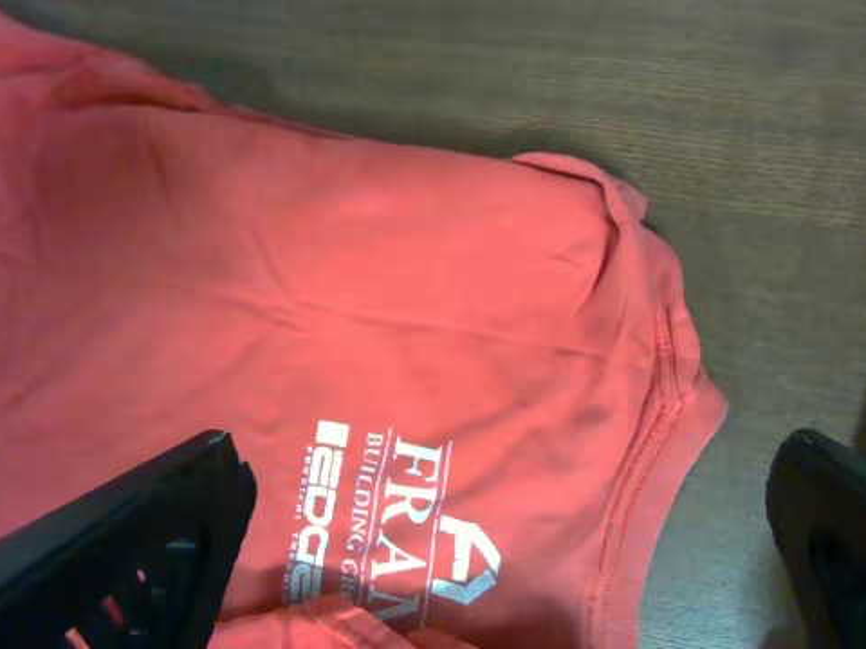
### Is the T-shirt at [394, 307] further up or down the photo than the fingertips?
up

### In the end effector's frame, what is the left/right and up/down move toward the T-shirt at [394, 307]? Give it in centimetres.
left: 5.5, down: 3.8

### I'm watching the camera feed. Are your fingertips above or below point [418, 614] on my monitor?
above

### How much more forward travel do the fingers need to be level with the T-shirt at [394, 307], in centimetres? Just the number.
18.3

